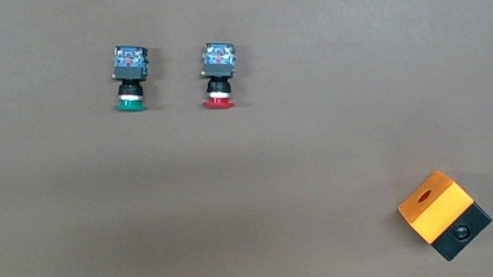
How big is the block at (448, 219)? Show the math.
True size ≈ 9.0 cm
Opposite edges: (417, 188), (469, 240)
Size in pixels = √((469 − 417)² + (240 − 188)²) = 74 px
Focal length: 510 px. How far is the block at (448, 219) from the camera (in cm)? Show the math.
Distance from the camera = focal length × true size ÷ size in pixels = 510 × 9.0 ÷ 74 = 62.0 cm
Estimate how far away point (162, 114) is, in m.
0.653
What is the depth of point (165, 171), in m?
0.661
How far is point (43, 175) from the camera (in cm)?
66.3
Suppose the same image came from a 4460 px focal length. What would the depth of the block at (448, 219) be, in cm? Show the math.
Distance from the camera = focal length × true size ÷ size in pixels = 4460 × 9.0 ÷ 74 = 542.4 cm
